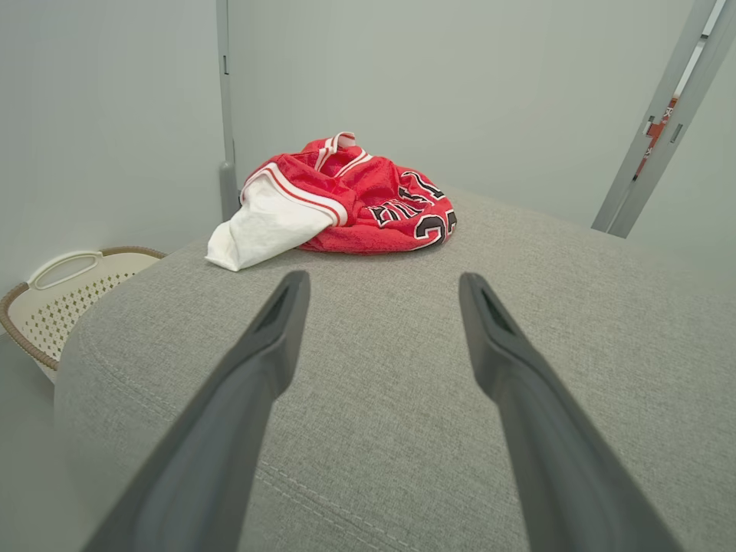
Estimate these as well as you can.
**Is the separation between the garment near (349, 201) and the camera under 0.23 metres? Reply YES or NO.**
NO.

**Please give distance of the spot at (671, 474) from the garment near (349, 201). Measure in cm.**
30.6 centimetres.

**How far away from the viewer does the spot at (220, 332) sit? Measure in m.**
0.274 metres.

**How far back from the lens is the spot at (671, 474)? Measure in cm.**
21.6 centimetres.

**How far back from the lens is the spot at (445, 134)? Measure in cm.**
84.7 centimetres.

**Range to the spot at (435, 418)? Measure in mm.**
236 millimetres.

